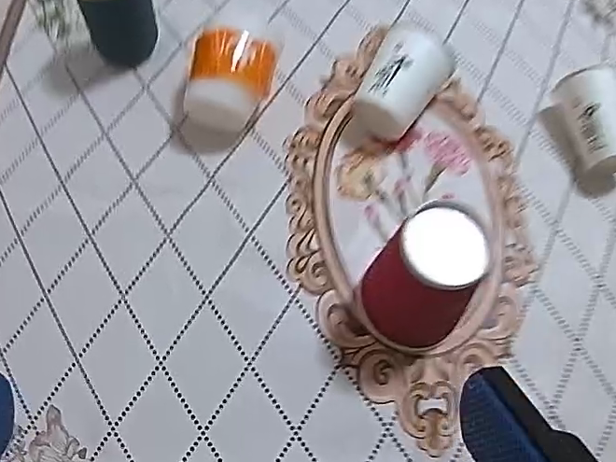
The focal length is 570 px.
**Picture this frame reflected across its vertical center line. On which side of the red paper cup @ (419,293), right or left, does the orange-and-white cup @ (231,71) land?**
right

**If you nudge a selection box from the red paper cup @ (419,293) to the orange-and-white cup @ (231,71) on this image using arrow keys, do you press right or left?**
left

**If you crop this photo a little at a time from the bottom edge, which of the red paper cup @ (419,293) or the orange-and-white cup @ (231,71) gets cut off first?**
the red paper cup

